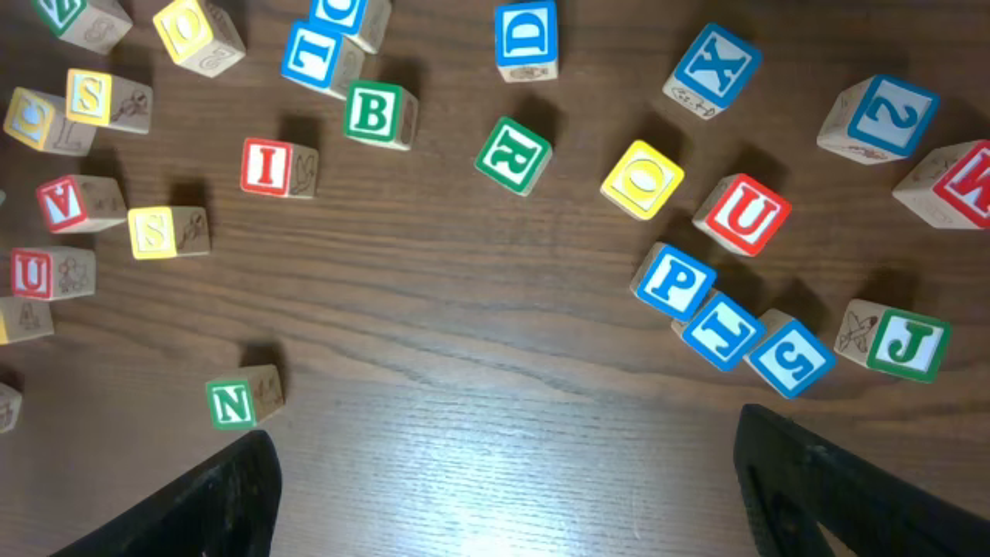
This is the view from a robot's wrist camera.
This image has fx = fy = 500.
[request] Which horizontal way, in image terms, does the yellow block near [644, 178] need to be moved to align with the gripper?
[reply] Left.
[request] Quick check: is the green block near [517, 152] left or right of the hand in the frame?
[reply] Right.
